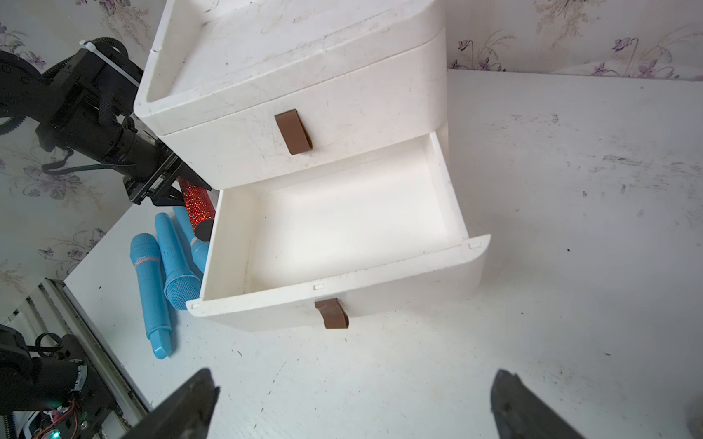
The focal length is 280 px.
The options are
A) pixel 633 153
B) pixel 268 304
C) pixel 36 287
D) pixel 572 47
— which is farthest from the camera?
pixel 36 287

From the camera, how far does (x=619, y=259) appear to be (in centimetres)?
30.1

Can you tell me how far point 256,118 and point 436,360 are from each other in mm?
289

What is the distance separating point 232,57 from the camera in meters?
0.258

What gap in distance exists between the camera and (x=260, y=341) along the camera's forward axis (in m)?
0.369

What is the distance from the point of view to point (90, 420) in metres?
0.369

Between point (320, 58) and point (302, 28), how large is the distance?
7.1cm

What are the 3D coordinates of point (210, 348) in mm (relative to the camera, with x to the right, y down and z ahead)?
(-201, 171, 387)

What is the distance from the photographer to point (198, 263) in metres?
0.422

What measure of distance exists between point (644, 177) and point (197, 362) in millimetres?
618

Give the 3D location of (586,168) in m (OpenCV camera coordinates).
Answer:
(0.305, -0.061, 0.365)

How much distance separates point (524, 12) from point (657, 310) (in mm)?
446

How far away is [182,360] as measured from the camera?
1.279ft

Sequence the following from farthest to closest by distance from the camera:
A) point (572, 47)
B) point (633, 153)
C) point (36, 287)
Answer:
point (36, 287) > point (572, 47) > point (633, 153)

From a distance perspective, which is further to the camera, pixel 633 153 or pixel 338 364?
pixel 633 153

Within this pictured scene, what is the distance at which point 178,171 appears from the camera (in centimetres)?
36.7

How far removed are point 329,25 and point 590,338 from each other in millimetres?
364

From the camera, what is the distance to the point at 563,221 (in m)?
0.338

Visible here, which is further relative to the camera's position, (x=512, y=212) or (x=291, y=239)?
(x=512, y=212)

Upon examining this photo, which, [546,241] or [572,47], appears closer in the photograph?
[546,241]

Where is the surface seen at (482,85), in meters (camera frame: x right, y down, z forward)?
(0.227, -0.217, 0.492)

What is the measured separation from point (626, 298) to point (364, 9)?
35.8cm

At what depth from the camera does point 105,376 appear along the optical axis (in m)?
0.411
